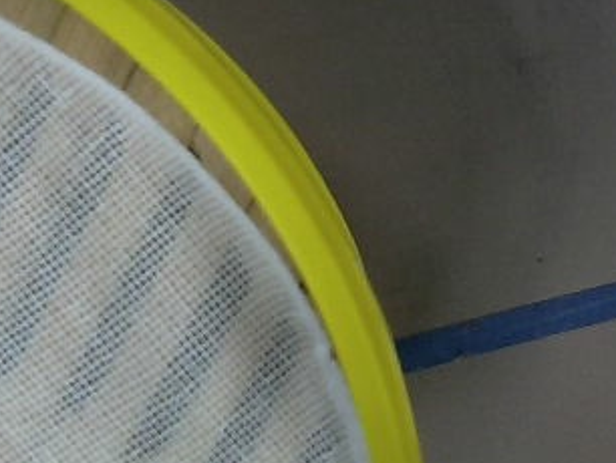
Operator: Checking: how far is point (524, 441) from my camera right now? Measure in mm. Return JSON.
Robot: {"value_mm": 257}
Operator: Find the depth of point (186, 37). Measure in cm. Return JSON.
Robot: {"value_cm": 12.5}
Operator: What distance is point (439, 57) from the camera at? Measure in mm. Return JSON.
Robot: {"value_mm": 241}
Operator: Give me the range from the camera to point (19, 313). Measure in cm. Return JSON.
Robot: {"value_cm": 16.3}
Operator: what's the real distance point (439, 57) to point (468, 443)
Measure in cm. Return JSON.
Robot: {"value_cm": 10.5}
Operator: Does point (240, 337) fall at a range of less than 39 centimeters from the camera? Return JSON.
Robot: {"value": true}
